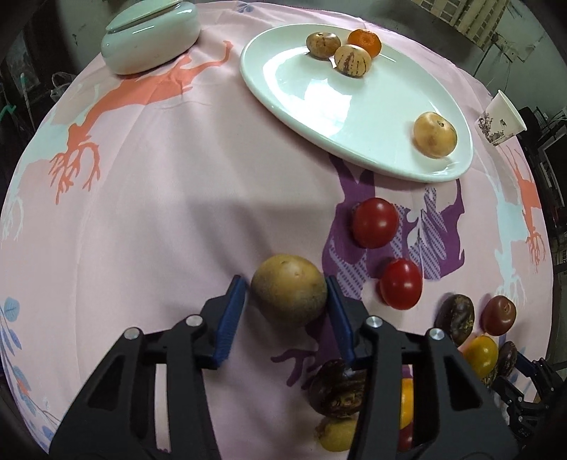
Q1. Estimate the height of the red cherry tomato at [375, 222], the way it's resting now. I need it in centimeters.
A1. 2.3 centimeters

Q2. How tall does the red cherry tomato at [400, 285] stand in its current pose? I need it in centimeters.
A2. 2.4 centimeters

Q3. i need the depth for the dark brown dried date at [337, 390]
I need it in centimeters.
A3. 8.9 centimeters

